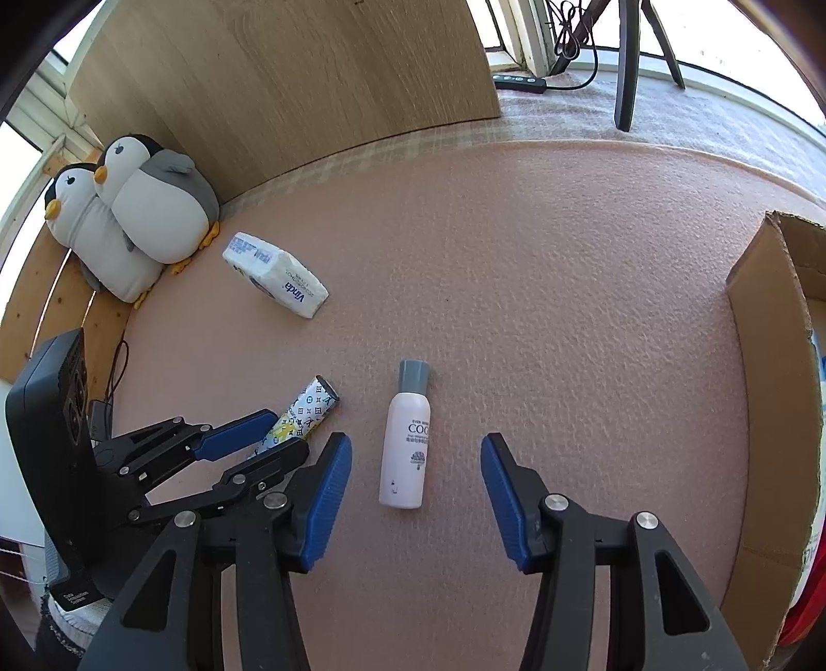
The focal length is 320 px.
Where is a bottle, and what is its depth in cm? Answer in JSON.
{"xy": [406, 439], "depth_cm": 14.1}
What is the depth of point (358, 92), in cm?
21.8
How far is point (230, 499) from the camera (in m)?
0.11
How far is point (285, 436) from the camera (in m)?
0.17
